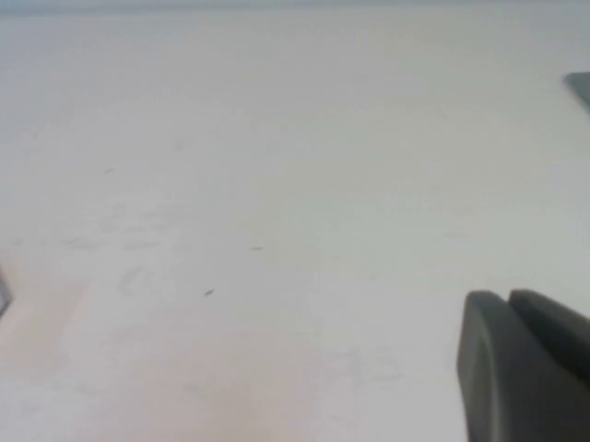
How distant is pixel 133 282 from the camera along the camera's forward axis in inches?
14.69

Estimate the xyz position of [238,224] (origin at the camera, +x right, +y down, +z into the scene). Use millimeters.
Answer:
(-40, -6, 407)

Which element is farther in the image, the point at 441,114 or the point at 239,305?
the point at 441,114

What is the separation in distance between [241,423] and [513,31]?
0.507 meters

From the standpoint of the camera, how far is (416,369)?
309 mm

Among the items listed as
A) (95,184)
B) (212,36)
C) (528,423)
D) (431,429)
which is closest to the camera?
(528,423)

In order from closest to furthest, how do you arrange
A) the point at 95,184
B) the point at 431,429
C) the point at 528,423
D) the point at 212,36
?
the point at 528,423, the point at 431,429, the point at 95,184, the point at 212,36

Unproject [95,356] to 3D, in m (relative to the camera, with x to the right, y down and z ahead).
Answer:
(-0.116, 0.073, 0.330)

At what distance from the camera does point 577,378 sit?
87mm

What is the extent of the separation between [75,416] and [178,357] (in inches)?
2.41

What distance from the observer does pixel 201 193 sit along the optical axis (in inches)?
17.24

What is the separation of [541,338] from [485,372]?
0.039 ft

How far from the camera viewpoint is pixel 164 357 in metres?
0.326

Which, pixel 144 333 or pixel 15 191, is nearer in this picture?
pixel 144 333

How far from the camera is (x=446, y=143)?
461 mm

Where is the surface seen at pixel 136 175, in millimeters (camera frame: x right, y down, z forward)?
(-130, -48, 465)

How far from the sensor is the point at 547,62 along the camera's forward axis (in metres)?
0.543

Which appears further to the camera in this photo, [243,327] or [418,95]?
[418,95]

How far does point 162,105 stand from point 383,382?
362 millimetres

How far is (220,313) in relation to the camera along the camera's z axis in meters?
0.347

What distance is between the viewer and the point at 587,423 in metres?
0.072

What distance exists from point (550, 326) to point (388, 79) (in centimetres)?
47.6

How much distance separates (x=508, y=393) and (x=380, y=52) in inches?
21.89
